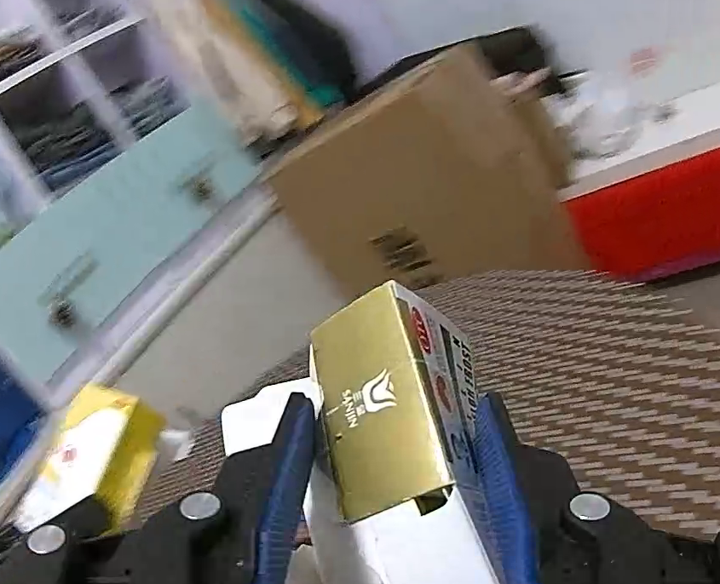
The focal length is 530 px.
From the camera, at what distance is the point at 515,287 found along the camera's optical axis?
0.403 m

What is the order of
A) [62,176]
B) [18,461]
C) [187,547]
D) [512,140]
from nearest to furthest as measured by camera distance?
[187,547]
[18,461]
[62,176]
[512,140]

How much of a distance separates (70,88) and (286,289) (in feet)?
2.245

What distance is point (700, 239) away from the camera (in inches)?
42.03

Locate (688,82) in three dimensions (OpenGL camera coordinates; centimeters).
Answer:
(88.9, 57.4, -114.6)

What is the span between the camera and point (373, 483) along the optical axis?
9.8cm

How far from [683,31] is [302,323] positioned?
4.044ft

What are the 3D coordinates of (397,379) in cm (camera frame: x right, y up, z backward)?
(0.7, -1.8, -10.5)

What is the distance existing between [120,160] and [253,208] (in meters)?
0.347

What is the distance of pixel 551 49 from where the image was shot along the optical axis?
1.282 meters

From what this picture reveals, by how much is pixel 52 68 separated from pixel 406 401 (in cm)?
119.1

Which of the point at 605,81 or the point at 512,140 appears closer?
the point at 512,140

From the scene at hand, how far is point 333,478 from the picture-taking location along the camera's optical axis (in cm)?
10.4

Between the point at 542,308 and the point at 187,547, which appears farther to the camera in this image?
the point at 542,308

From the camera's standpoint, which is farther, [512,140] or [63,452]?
[512,140]

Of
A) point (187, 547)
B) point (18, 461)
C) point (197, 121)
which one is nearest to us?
point (187, 547)

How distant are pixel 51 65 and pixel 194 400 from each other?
0.777 m

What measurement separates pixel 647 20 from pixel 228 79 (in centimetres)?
109.4

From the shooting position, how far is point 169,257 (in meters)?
1.046

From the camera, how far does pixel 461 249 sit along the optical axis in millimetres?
994

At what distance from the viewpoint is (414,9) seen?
4.515 ft

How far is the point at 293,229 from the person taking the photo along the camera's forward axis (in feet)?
3.771

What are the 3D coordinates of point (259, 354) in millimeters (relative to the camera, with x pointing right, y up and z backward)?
(-202, -125, -1037)
